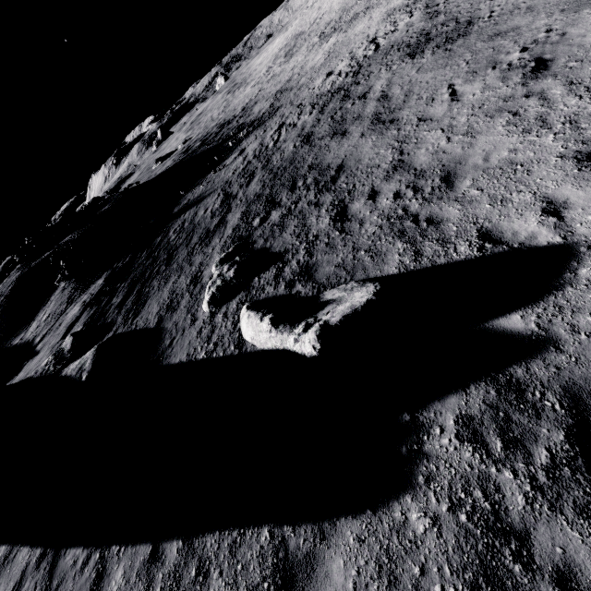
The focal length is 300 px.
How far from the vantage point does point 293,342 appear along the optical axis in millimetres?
5867

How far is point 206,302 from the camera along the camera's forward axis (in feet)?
29.9

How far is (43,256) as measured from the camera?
23312 mm

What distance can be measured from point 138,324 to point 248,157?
11642 millimetres

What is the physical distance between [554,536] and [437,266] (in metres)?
4.04

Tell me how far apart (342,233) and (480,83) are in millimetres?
6061

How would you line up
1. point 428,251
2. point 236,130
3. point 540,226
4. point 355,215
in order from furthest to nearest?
point 236,130
point 355,215
point 428,251
point 540,226

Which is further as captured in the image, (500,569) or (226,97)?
(226,97)

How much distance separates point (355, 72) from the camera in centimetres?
1628

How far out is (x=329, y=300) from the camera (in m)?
6.36

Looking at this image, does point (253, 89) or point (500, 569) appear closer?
point (500, 569)

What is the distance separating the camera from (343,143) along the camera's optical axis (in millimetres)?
11383

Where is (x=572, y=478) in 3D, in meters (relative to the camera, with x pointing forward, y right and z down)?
(3.12, 2.92, 1.94)

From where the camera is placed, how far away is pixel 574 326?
12.8ft

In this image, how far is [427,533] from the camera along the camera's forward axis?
11.4 ft

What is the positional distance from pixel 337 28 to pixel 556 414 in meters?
37.7

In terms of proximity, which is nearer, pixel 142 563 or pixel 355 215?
pixel 142 563

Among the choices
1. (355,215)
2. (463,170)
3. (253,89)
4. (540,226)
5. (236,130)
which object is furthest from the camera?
(253,89)

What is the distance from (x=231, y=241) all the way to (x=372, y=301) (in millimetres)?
7526

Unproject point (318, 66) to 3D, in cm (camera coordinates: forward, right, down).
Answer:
(2336, 179, -1807)

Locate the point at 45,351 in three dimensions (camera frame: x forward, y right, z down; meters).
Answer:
(14.40, -12.17, 2.72)

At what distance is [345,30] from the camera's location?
83.8 ft

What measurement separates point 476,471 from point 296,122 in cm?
1774
